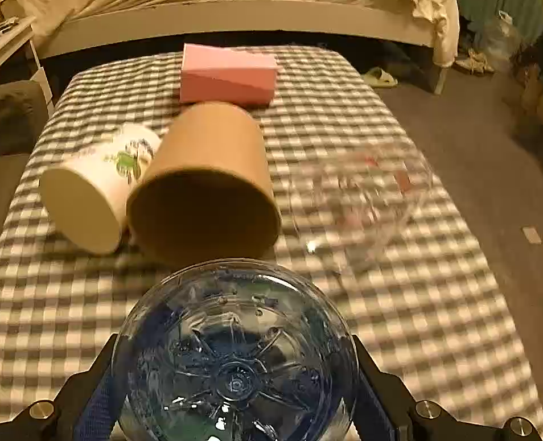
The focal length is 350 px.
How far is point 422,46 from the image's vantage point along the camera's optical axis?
1.49 metres

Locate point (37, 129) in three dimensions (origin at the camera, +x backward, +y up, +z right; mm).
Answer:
(-630, 214, -506)

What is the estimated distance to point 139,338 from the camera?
90 mm

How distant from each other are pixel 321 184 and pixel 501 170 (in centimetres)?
132.8

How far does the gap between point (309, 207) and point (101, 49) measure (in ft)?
5.22

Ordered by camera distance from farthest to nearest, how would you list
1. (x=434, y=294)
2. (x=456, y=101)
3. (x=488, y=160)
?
1. (x=456, y=101)
2. (x=488, y=160)
3. (x=434, y=294)

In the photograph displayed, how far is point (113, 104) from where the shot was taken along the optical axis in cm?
35.7

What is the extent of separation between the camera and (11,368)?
0.535 feet

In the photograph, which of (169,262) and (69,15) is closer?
(169,262)

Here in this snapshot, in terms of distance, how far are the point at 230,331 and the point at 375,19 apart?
152.8cm

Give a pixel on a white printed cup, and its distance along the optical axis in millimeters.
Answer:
(96,197), 188 millimeters

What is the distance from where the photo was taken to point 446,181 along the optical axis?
111.9 centimetres

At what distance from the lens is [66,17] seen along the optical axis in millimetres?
1042

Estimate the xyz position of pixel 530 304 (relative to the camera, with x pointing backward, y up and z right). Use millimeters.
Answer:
(-816, -223, 784)

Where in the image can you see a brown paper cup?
[204,185]

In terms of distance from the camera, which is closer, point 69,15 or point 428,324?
point 428,324

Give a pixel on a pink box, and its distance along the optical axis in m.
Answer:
(227, 80), 0.328 m

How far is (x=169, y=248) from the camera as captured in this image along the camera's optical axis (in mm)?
216

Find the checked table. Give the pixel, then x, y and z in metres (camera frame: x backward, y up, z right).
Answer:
[446, 333], at (-0.207, -0.073, 0.120)

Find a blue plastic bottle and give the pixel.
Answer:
(235, 376)

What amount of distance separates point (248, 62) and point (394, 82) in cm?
144.9

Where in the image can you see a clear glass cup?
(361, 208)

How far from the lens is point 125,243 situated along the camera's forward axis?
9.22 inches
